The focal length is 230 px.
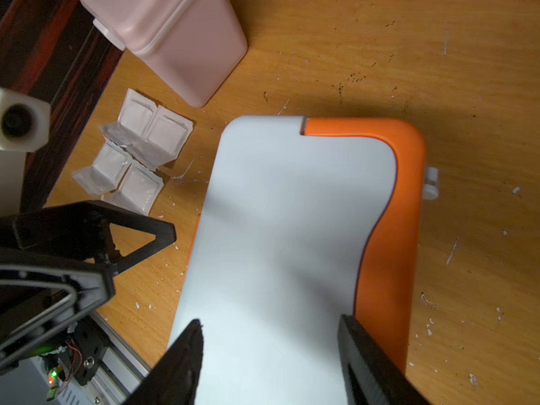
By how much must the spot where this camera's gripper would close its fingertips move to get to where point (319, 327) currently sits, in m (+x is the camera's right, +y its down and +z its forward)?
(0.029, 0.017, 0.035)

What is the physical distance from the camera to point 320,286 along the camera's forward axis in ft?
0.443

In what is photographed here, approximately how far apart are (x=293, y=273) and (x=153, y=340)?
313mm

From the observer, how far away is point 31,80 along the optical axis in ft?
1.538

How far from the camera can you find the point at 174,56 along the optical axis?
317mm

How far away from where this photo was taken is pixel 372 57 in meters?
0.328

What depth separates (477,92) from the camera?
0.273 meters

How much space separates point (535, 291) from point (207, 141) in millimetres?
437

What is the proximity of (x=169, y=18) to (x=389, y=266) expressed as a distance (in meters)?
0.354

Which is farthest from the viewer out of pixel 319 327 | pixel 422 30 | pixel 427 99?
pixel 422 30

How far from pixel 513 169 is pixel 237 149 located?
295 millimetres

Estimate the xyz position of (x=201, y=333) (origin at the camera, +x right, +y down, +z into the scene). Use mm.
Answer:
(-29, 51, 94)

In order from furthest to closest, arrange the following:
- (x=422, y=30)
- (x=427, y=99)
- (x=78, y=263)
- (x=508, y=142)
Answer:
(x=422, y=30) → (x=427, y=99) → (x=508, y=142) → (x=78, y=263)

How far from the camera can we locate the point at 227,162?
181 millimetres

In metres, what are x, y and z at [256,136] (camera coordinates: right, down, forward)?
(-0.011, -0.048, 0.176)

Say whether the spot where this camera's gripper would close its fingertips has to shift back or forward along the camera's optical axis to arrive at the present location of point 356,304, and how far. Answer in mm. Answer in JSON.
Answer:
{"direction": "forward", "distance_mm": 31}

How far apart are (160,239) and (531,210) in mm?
361

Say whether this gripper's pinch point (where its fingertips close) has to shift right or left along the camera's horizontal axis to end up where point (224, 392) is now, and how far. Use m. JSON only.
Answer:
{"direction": "left", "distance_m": 0.028}

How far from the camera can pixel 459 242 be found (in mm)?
247

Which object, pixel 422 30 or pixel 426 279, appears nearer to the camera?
pixel 426 279

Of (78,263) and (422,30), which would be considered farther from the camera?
(422,30)

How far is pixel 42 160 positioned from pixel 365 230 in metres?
0.724

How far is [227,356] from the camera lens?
0.146m

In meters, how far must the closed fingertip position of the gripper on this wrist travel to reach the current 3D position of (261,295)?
0.051

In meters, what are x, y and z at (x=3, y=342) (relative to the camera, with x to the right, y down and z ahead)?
(-0.115, 0.056, 0.096)

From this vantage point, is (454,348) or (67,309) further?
(454,348)

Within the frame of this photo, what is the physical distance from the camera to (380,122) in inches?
5.83
